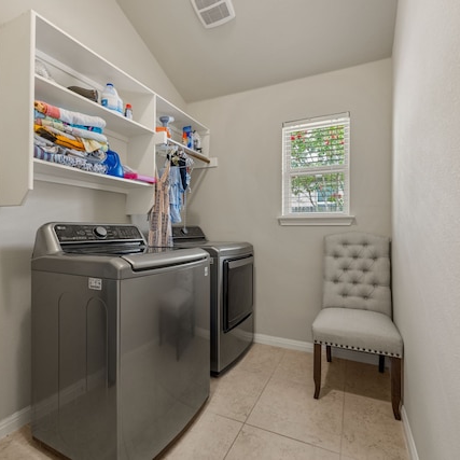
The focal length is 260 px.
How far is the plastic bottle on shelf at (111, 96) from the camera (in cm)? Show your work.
Endpoints: (106, 83), (122, 114)
Physical size ≈ 23.5 cm
Apparent size = sqrt((122 - 106)^2 + (114 - 83)^2) = 35 px
Depth = focal length * physical size / apparent size = 260 * 23.5 / 35 = 174.6 cm
